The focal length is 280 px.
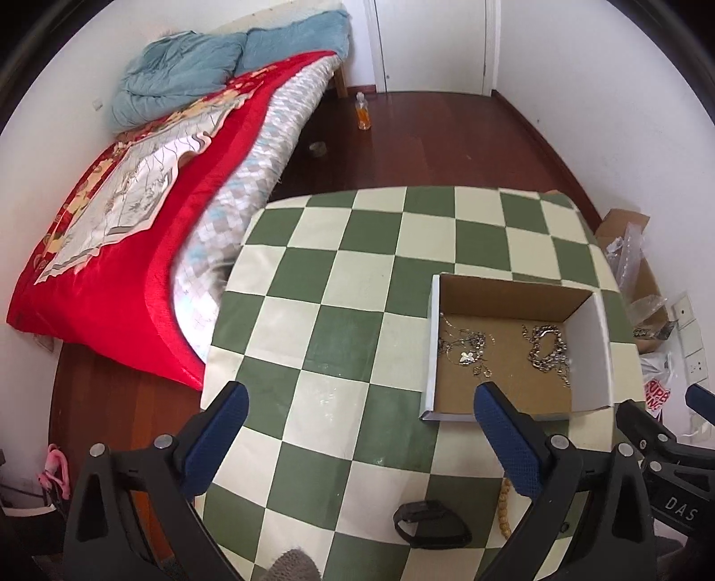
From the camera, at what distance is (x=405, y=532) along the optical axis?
175 mm

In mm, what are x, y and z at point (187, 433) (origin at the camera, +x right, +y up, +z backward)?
(-54, -41, -67)

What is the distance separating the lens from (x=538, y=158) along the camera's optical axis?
107.2cm

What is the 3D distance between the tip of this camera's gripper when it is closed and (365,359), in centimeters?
14.1

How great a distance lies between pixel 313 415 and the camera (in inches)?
9.77

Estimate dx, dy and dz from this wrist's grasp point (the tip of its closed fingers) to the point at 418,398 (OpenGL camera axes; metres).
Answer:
(0.056, -0.055, -0.114)

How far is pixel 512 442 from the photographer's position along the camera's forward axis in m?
0.072

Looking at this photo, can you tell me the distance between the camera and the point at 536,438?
6.5 cm

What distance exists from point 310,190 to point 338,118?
30.20 inches

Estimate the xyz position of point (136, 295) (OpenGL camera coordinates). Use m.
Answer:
(-0.329, 0.011, -0.305)

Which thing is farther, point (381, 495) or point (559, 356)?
point (559, 356)

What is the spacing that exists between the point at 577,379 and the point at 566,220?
0.847ft

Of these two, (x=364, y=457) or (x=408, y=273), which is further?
(x=408, y=273)

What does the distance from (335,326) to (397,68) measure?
6.879 feet

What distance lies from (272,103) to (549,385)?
0.905m

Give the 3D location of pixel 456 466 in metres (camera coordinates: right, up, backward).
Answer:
(0.089, -0.150, -0.207)

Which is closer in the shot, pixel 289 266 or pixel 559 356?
pixel 559 356

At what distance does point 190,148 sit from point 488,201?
649mm

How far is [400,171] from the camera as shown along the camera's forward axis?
107.2cm

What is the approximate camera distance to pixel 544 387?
0.741ft

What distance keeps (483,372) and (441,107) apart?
1.848m

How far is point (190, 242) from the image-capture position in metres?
0.351

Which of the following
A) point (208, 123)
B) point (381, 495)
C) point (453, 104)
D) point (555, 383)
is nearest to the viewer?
point (381, 495)

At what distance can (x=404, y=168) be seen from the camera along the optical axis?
1082 mm

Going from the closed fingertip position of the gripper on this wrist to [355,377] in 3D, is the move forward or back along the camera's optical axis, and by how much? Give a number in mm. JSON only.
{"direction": "forward", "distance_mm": 132}

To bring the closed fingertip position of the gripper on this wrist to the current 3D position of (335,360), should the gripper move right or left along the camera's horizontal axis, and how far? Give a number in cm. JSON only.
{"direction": "left", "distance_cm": 2.4}

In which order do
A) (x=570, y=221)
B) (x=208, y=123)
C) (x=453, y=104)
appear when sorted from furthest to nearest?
(x=453, y=104) → (x=208, y=123) → (x=570, y=221)
